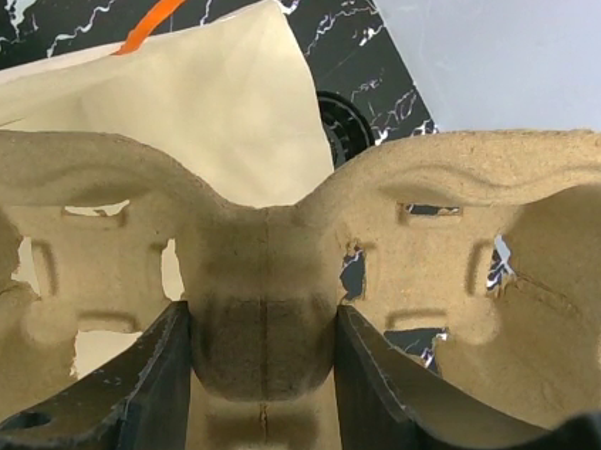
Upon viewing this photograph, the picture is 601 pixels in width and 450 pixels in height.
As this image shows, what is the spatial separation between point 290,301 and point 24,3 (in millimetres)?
386

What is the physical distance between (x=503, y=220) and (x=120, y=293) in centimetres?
12.0

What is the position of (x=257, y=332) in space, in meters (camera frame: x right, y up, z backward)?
(-0.010, -0.026, -0.133)

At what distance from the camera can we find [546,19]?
499mm

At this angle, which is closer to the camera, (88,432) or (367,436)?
(88,432)

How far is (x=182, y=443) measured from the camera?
11.0 cm

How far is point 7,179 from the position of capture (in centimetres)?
11.8

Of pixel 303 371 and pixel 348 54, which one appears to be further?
pixel 348 54

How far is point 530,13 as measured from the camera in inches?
19.85

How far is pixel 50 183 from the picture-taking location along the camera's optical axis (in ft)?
0.392

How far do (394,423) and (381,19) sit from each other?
0.599 m

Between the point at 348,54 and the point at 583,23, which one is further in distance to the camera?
the point at 348,54

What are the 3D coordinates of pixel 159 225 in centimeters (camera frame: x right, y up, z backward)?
(-4.1, 0.0, -16.0)

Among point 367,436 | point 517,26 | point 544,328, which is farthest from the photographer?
point 517,26

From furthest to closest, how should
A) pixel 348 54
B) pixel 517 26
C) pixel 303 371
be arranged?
pixel 348 54
pixel 517 26
pixel 303 371

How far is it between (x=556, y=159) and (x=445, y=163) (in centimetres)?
2.5

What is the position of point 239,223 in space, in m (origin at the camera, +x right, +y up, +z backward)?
(-0.014, 0.000, -0.125)

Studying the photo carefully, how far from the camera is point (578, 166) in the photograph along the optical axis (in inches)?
4.96

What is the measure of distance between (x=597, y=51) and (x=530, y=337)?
16.04 inches

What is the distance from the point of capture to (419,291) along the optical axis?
0.181 meters

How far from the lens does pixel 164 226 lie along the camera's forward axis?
160 mm

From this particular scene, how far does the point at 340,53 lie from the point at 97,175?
49.7cm

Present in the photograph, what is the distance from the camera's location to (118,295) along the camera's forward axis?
0.173 m
